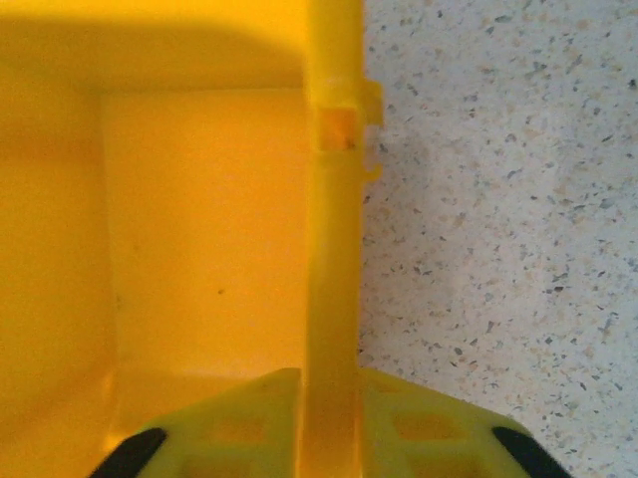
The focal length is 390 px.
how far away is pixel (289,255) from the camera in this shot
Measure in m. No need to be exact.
0.15
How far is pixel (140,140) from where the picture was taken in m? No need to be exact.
0.15
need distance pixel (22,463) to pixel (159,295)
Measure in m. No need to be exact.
0.07
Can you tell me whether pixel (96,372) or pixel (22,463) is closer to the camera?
pixel (22,463)
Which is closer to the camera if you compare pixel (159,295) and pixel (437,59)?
pixel (437,59)
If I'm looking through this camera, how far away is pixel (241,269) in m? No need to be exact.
0.16
